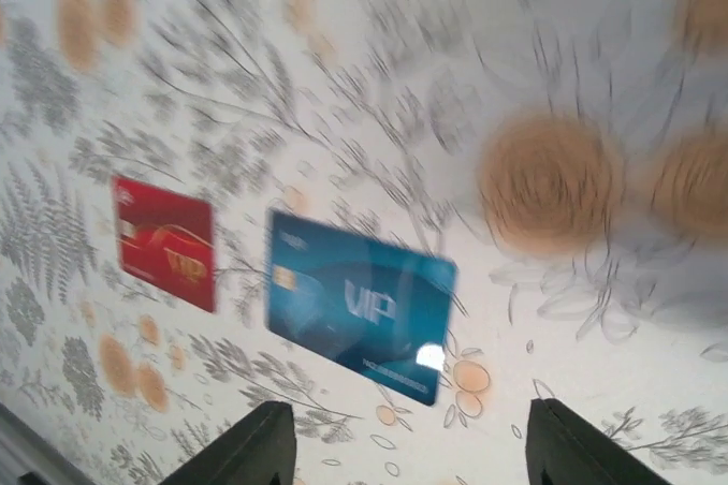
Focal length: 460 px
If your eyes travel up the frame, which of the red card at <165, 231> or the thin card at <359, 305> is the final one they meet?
the red card
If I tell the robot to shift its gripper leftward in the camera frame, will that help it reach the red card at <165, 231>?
yes
